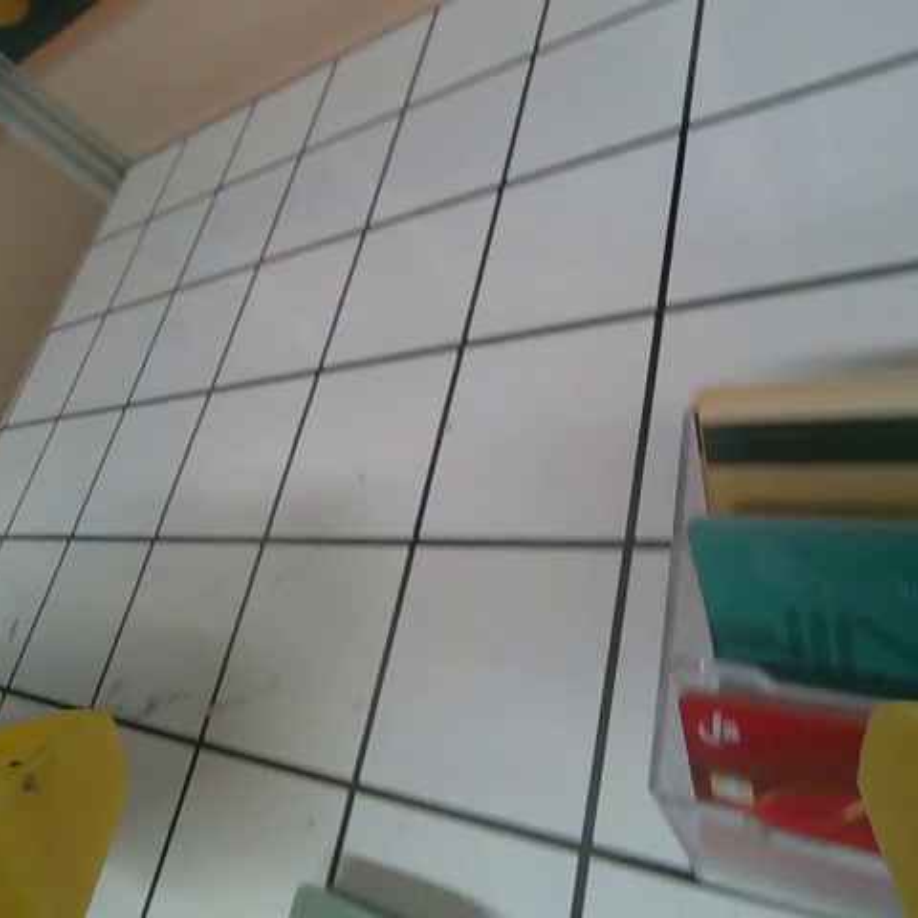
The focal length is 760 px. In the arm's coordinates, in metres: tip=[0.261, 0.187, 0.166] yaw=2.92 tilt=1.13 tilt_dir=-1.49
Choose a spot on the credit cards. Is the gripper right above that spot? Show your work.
Credit cards: pixel (874, 611)
Where the gripper would land: (764, 841)
Error right in the picture ≈ 0.039 m
Error up in the picture ≈ 0.044 m
Picture right, in the arm's axes = (cos(yaw), sin(yaw)) = (cos(2.92), sin(2.92)) = (-0.976, 0.220)
Picture up, in the arm's axes = (-sin(yaw), cos(yaw)) = (-0.220, -0.976)
Move = error right × picture right + error up × picture up = 0.039 × (-0.976, 0.220) + 0.044 × (-0.220, -0.976) = (-0.048, -0.034) m
Target = tip + move = (0.261, 0.187) + (-0.048, -0.034) = (0.213, 0.153) m
Distance to move = √((-0.048)² + (-0.034)²) = 0.059 m
Lined up (within 0.02 m)? 0.059 ≥ 0.02, so no
